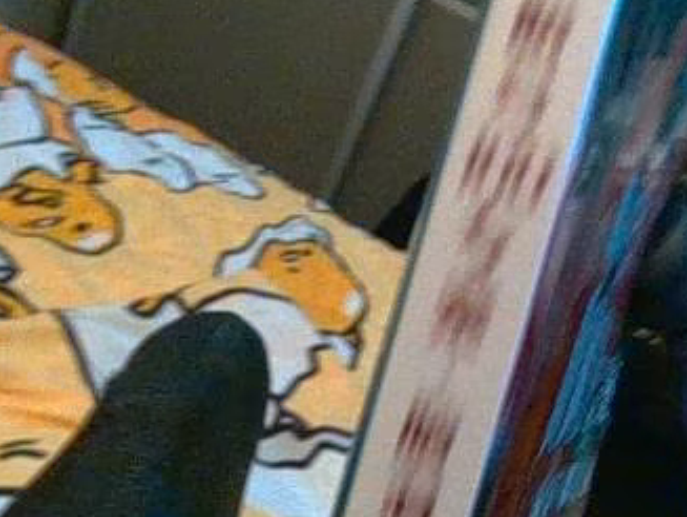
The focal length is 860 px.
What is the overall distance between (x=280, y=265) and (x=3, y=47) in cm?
39.6

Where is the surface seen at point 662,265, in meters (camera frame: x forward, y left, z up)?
(0.206, -0.078, -0.002)

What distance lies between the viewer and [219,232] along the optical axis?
0.783m

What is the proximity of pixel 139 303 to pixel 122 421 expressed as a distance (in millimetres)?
525

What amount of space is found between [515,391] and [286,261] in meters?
0.712

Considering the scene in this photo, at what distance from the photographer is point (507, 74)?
0.229 ft

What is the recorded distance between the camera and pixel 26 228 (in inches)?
25.86

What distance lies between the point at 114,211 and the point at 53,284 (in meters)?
0.151

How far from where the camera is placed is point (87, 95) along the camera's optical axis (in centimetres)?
92.1

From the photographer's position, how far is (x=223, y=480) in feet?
0.260

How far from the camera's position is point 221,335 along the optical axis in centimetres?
9.0

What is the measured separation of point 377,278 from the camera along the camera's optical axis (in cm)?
82.8

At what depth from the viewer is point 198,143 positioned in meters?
0.930

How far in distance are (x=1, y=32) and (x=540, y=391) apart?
96.6cm

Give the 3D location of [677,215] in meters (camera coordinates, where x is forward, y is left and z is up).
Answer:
(0.210, -0.084, 0.011)

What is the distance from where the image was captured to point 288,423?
0.561 m

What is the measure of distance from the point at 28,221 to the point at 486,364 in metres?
0.650

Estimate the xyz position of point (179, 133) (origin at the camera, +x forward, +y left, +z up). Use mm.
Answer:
(941, 175, 132)
